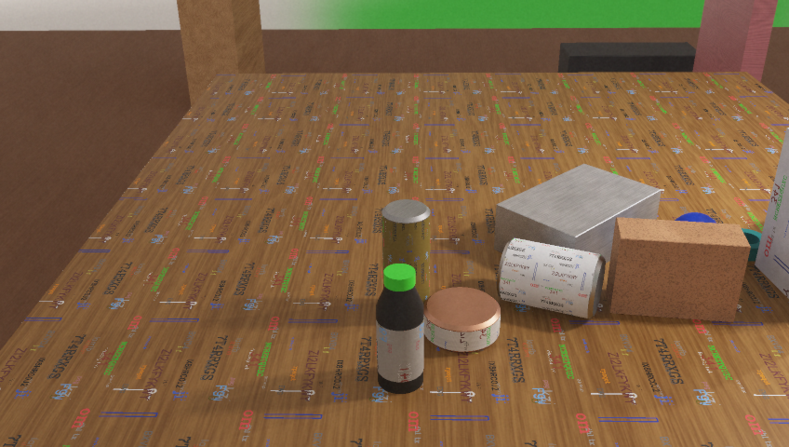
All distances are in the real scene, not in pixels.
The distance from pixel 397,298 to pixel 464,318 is 12.6 cm.
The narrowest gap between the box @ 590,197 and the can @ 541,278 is 1.4 cm.
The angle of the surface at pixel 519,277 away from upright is 21°.
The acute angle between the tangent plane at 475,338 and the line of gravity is 0°.
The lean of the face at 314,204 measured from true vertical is 90°.
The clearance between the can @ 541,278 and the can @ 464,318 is 1.9 cm.
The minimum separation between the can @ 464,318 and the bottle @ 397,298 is 4.0 cm.
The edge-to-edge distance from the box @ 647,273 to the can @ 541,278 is 0.8 cm.
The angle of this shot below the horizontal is 28°.
